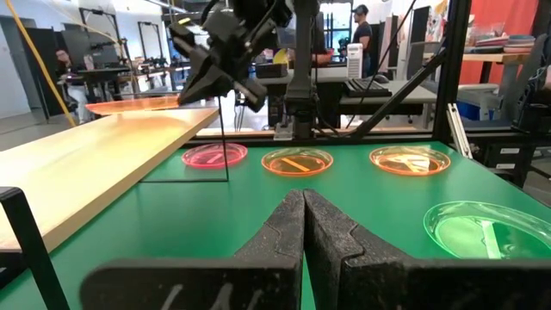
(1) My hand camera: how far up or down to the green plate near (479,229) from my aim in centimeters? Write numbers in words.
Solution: Down: sixteen centimetres
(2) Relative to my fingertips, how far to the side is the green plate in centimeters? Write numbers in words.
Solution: Right: twenty-six centimetres
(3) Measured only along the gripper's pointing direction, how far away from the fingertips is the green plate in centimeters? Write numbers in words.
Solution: Twenty-two centimetres
